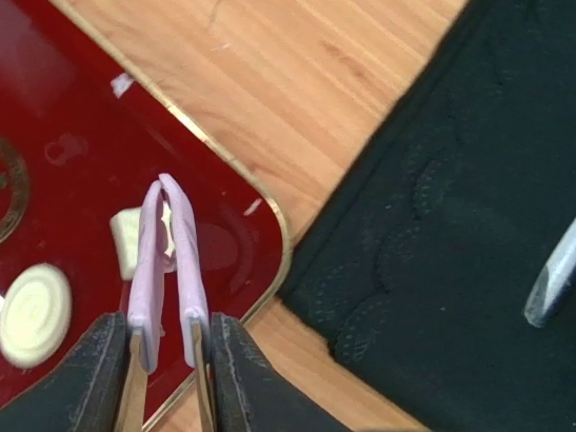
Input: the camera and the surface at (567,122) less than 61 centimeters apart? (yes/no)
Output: Yes
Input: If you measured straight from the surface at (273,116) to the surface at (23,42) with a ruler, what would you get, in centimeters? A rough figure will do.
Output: The distance is about 11 centimeters.
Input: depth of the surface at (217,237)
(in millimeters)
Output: 279 millimeters from the camera.
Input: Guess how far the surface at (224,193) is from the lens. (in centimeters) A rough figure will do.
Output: That's 28 centimeters.
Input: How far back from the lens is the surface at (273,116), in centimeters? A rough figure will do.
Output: 30 centimeters.
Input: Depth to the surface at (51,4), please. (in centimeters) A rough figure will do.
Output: Roughly 27 centimeters.
